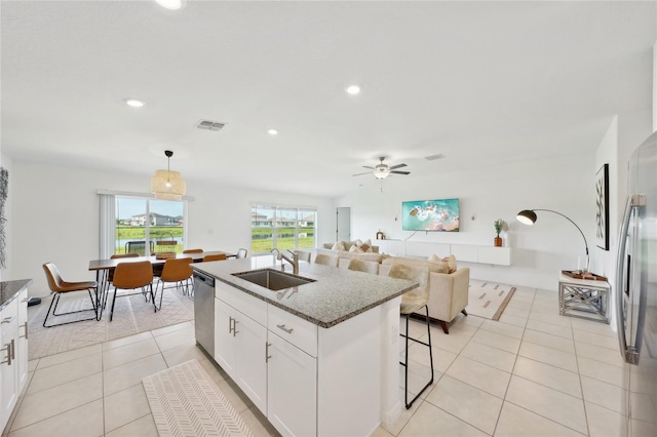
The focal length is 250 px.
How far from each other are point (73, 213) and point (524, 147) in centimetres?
801

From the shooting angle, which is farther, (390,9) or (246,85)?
(246,85)

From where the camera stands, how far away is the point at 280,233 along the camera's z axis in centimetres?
829

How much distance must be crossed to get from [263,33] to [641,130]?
4.07 m

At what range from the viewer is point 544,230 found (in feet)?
16.1

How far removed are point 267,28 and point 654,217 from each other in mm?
2067

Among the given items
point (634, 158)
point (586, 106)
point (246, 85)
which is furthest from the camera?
point (586, 106)

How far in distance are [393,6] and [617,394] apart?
3182 millimetres

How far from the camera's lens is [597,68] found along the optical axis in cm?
204

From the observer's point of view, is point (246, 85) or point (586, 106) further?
point (586, 106)

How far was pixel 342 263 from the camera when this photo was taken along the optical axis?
12.3 feet

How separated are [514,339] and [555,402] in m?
1.08

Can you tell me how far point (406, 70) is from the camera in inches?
80.7

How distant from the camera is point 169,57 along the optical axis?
1824 mm

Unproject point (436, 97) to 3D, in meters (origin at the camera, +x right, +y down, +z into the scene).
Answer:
(1.07, -1.20, 2.51)

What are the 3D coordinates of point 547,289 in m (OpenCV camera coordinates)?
(4.21, 1.37, 4.86)

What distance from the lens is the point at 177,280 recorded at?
3.95 meters

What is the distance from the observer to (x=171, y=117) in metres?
2.80

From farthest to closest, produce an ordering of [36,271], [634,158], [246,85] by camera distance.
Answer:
[36,271], [246,85], [634,158]

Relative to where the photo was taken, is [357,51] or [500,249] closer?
[357,51]

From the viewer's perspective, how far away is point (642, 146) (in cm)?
108

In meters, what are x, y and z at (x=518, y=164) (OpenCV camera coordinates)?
(3.92, -1.11, 5.20)

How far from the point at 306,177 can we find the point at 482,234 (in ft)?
14.2
